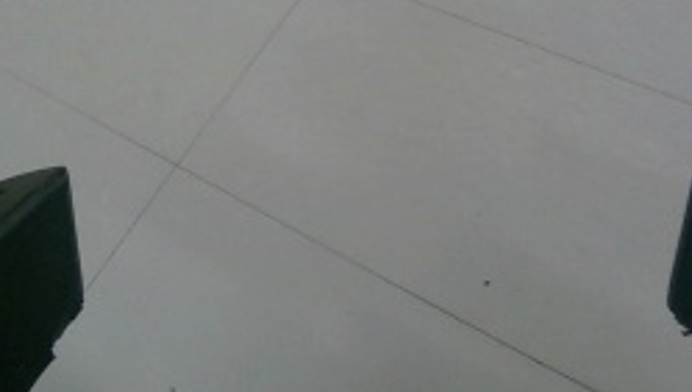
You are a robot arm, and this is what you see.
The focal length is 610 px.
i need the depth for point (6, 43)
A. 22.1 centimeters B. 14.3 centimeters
A.

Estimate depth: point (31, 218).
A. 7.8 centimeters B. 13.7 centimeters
A.

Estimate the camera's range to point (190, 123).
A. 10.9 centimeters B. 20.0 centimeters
B.

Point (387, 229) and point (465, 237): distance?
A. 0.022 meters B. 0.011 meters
A.

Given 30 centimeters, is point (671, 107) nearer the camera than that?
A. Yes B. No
A.

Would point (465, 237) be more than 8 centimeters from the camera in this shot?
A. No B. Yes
B.

